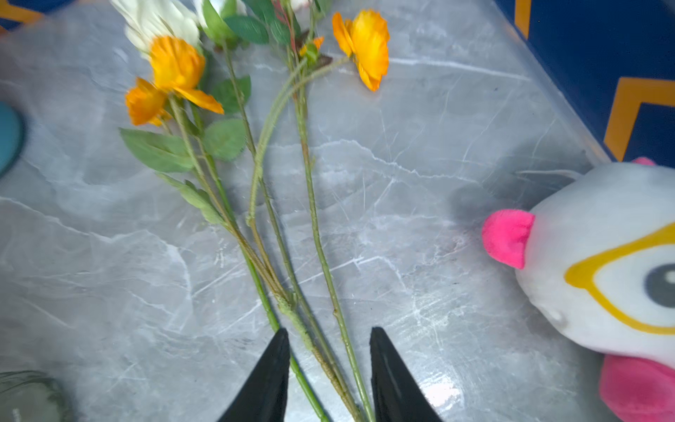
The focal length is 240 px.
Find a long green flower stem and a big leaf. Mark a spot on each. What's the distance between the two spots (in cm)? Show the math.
Long green flower stem: at (334, 374), depth ≈ 18.8 cm
Big leaf: at (160, 151), depth ≈ 19.3 cm
Offset in the image plane ≈ 21.9 cm
Depth offset = 19.3 − 18.8 = 0.5 cm
Distance = √(offset in the image plane² + depth offset²) = √(21.9² + 0.5²) = 21.9 cm
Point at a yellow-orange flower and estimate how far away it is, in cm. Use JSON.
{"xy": [362, 37], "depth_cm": 21.5}
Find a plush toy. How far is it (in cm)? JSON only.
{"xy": [589, 249], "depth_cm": 13.2}
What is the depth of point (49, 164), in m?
0.253
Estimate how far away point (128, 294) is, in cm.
21.7
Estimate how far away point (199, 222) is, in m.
0.226
